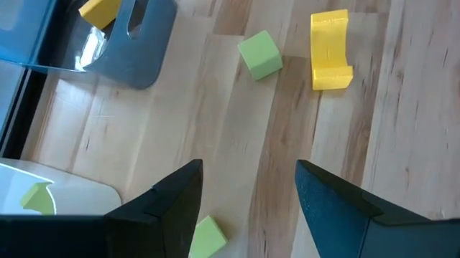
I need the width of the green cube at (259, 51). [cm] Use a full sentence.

The real width of the green cube at (259, 51) is roughly 3.0 centimeters.

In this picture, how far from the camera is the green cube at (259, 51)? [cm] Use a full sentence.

The z-distance from the camera to the green cube at (259, 51) is 21.0 centimeters.

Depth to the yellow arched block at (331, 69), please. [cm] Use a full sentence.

Measured from the camera, the yellow arched block at (331, 69) is 19.0 centimeters away.

